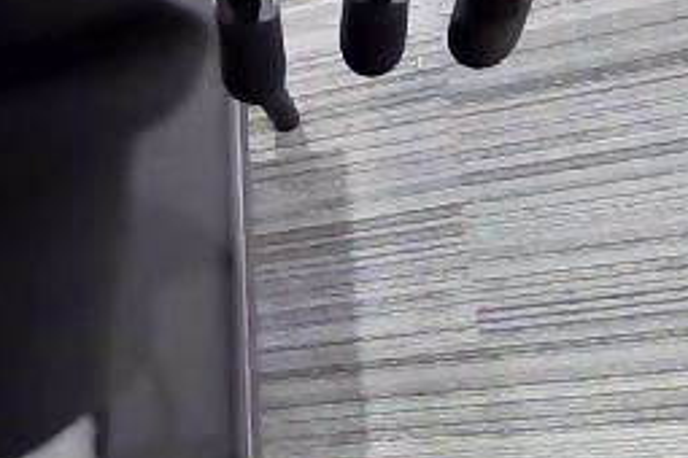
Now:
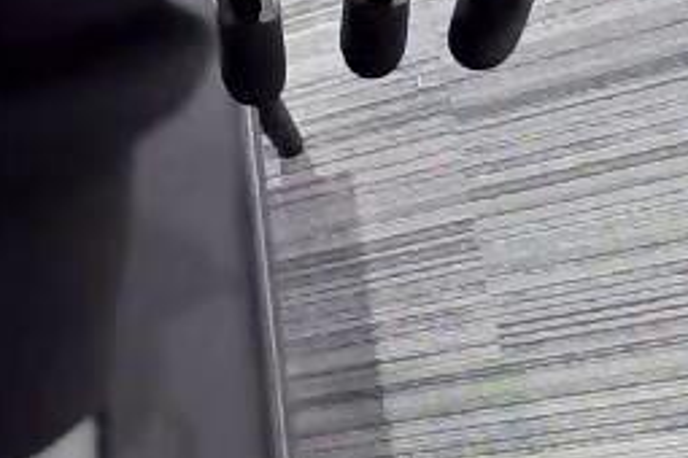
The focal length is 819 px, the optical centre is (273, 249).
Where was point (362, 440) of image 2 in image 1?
[339, 414]
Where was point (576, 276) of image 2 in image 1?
[557, 266]
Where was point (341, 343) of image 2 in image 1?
[324, 318]
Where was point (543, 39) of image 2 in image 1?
[544, 27]
